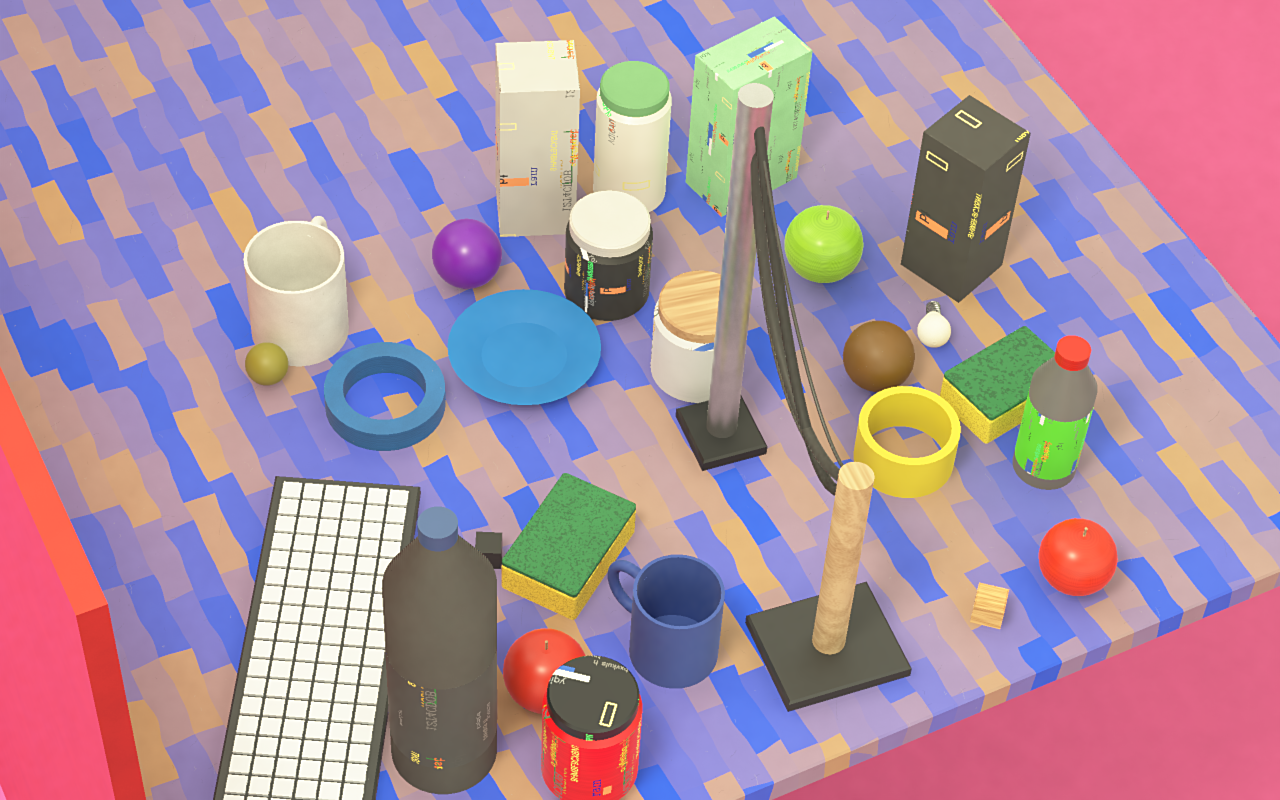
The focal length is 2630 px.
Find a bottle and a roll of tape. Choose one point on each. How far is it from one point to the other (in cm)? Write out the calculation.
Bottle: at (441, 657), depth: about 200.5 cm
Roll of tape: at (913, 415), depth: about 241.5 cm
Gap across the image: about 44.2 cm
Depth gap = 241.5 - 200.5 = 41.0 cm
Total distance = sqrt(gap across the image^2 + depth gap^2) = sqrt(44.2^2 + 41.0^2) = 60.3 cm
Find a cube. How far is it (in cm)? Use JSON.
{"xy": [490, 547], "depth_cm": 229.2}
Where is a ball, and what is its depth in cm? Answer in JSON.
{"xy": [266, 363], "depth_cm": 240.0}
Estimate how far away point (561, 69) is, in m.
2.435
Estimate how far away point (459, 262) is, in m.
2.468
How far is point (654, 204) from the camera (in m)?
2.581
